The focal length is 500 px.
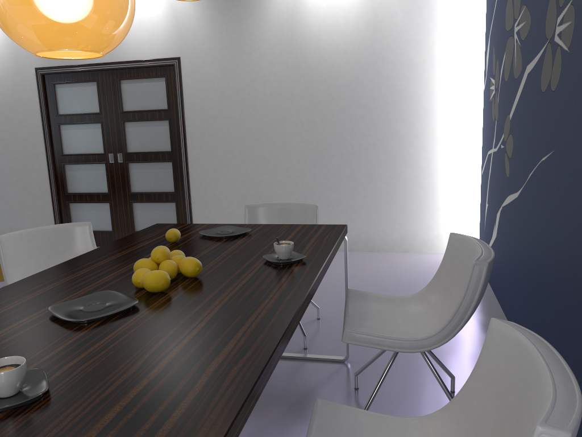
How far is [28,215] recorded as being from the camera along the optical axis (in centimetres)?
604

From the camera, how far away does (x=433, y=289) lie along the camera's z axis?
235 centimetres

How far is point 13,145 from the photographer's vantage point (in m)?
5.91

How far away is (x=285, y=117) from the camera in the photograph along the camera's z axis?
5136 millimetres

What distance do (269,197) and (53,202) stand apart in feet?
8.63

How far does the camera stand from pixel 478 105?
15.5 ft

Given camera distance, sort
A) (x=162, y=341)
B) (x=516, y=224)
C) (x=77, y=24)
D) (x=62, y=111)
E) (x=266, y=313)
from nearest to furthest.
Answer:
1. (x=77, y=24)
2. (x=162, y=341)
3. (x=266, y=313)
4. (x=516, y=224)
5. (x=62, y=111)

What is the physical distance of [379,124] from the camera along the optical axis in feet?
16.2

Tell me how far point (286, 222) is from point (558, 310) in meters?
1.74

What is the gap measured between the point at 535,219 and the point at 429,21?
274 cm

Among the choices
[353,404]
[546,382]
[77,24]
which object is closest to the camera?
[546,382]

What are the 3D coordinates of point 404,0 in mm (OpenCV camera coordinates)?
(1059, -2025, 4683)

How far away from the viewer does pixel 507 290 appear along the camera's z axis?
3.34m

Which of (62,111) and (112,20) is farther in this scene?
(62,111)

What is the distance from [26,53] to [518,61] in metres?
5.15

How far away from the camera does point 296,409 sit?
2.39 meters

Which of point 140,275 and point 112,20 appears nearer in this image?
point 112,20

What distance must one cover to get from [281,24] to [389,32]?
1.05 metres

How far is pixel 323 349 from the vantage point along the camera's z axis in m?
3.01

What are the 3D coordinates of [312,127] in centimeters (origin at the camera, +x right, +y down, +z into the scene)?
(22, -92, 509)

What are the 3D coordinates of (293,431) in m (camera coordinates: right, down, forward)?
(0.01, 0.94, 2.21)

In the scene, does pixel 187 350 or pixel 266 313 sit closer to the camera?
pixel 187 350

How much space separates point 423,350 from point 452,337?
0.12 metres
